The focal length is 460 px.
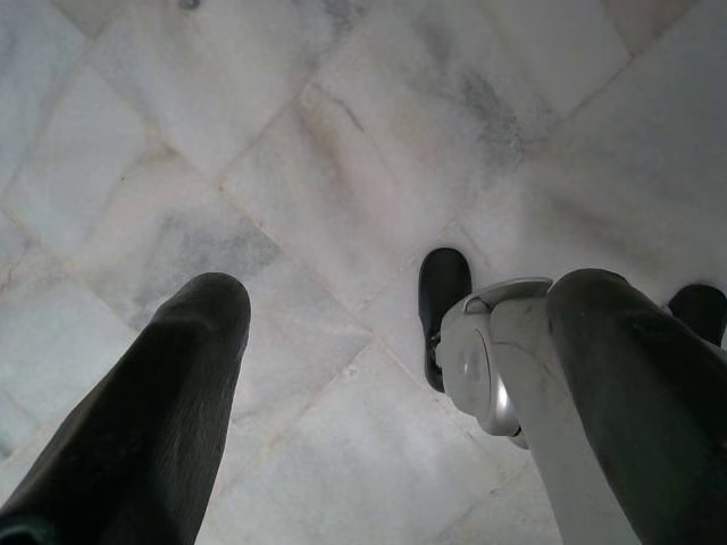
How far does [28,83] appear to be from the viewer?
24.09 inches

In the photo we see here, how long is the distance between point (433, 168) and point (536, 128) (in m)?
0.132

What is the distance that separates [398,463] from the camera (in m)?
0.618

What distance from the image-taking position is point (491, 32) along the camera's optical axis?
21.74 inches

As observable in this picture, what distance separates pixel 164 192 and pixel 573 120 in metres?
0.524

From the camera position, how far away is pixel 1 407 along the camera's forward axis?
0.668 metres

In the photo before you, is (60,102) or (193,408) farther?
(60,102)

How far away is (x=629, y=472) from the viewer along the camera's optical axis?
7.4cm

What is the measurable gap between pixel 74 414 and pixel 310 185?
0.548 metres

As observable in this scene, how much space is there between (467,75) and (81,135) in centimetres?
50.8

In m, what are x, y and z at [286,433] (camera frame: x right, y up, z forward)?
(-0.110, -0.221, 0.631)

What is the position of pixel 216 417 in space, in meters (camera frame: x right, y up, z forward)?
(-0.026, -0.025, 0.078)

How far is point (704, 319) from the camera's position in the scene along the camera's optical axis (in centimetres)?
53.8

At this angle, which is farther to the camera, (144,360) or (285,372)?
(285,372)

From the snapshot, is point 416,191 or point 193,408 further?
point 416,191

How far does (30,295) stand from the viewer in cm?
64.7

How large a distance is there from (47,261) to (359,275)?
436 mm

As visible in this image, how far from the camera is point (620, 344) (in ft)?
0.245

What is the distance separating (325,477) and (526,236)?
0.416m

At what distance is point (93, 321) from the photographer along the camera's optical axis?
640 mm

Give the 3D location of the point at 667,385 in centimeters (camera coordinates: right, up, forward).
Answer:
(4.2, -1.6, 6.5)
